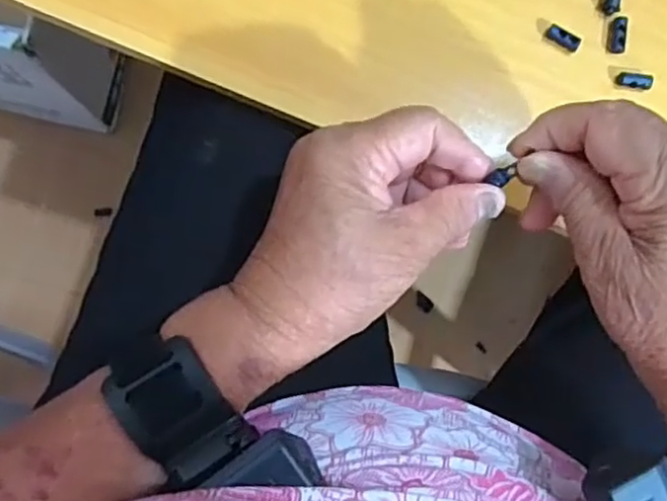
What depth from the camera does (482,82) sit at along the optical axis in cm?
35.5

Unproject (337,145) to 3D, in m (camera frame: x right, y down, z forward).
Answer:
(0.003, -0.041, 0.268)

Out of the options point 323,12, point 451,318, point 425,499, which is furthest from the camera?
point 451,318

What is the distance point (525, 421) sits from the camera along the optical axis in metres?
0.449

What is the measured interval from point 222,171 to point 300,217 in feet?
0.345

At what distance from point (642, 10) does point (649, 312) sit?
7.79 inches

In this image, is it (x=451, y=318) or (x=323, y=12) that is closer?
(x=323, y=12)

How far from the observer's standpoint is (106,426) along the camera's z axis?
0.830ft

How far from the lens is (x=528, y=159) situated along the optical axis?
0.275 m

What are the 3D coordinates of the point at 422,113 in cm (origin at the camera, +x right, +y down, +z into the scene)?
(3.9, -5.7, 28.0)

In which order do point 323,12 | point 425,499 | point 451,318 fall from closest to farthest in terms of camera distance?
point 425,499, point 323,12, point 451,318

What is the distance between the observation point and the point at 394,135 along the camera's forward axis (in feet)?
0.894

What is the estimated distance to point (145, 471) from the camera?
10.06 inches

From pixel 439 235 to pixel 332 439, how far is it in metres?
0.105

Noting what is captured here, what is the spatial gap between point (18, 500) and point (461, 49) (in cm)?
29.0

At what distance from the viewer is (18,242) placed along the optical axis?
2.753ft

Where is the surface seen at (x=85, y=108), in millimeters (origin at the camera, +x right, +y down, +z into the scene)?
(-251, -144, 723)

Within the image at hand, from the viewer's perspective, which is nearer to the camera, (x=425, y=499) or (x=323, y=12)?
(x=425, y=499)

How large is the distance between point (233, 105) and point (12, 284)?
596mm

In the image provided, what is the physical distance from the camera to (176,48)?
34.5cm

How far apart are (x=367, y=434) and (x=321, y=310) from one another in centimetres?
7.6

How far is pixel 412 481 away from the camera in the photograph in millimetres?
271
